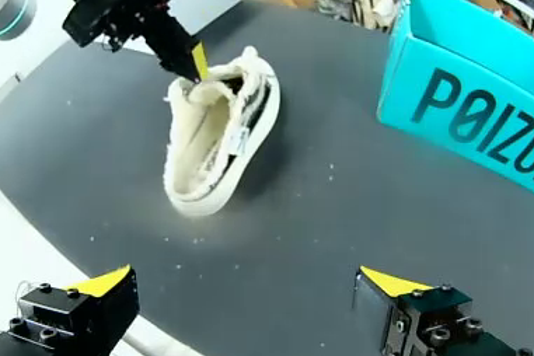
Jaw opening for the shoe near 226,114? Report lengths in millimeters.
117 millimeters
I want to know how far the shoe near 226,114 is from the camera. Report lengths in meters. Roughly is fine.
0.36 meters
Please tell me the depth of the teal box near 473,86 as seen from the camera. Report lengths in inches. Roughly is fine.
11 inches
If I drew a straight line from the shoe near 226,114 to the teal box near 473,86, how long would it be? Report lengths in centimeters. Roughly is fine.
32 centimeters
